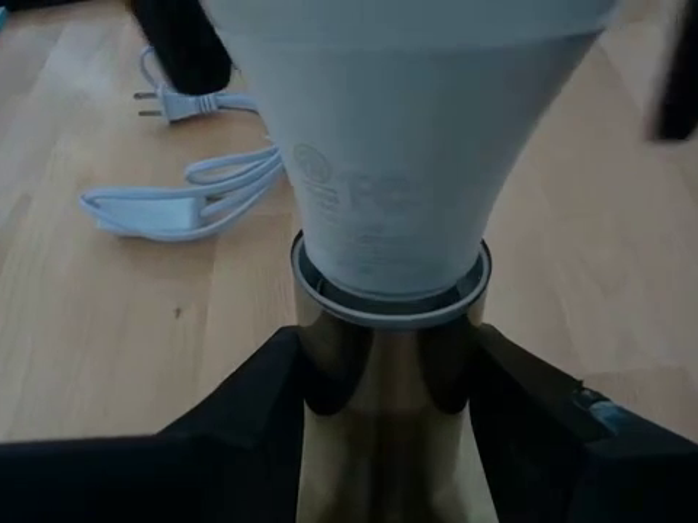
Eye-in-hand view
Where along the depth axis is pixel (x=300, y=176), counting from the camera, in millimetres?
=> 67 mm
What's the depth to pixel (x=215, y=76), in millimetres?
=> 74 mm
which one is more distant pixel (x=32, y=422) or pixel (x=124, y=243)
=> Pixel (x=124, y=243)
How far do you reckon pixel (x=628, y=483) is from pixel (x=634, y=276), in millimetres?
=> 205 mm
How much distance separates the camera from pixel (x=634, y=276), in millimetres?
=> 224 mm
